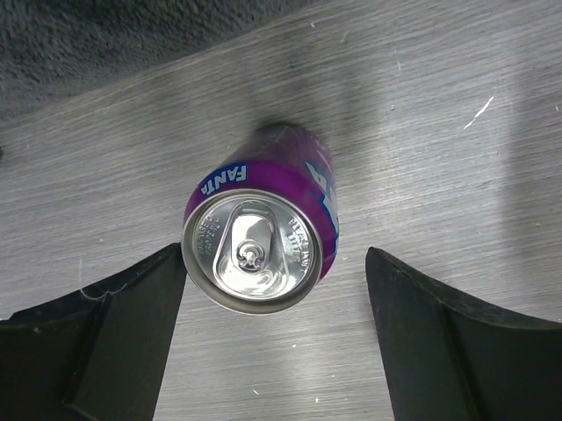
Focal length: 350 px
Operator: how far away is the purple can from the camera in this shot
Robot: 0.123 metres
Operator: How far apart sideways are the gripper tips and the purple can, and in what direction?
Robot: 0.004 metres left
